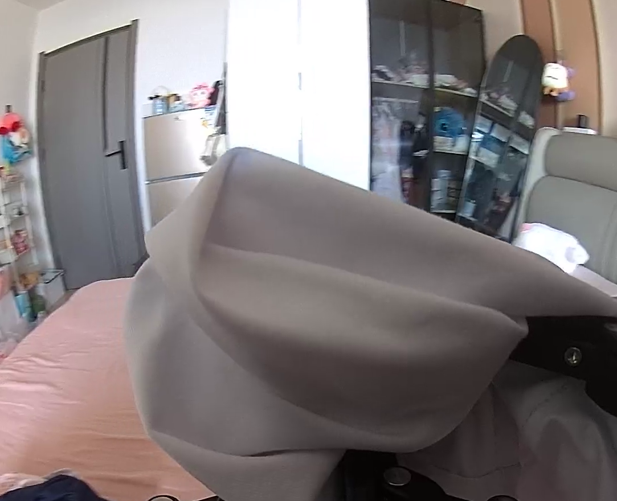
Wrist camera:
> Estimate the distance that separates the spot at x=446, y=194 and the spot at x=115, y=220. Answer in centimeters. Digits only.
235.3
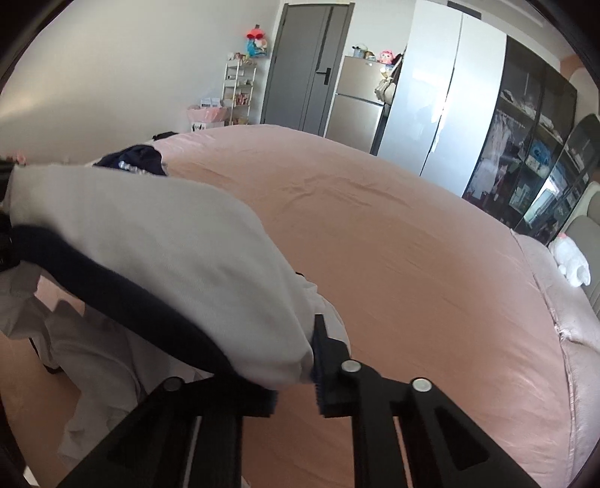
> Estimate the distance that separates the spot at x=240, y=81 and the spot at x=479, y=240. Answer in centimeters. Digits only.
252.3
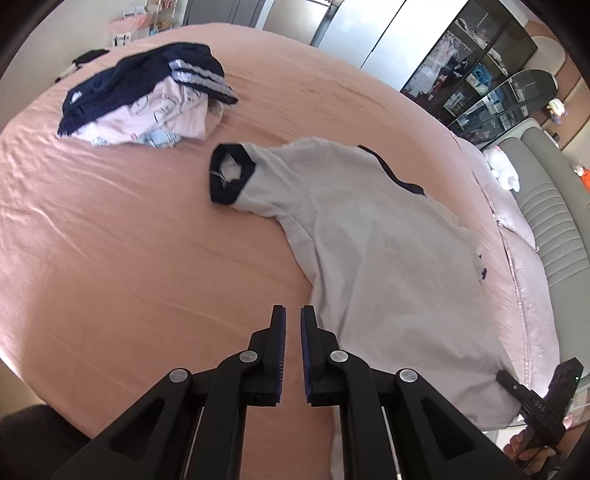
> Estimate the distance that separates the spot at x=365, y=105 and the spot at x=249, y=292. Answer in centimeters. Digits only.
61.8
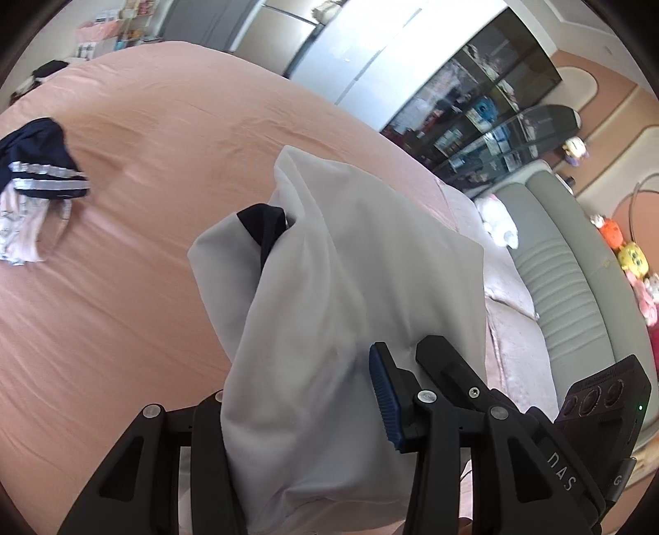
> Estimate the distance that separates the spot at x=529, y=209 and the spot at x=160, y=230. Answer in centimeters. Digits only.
143.5
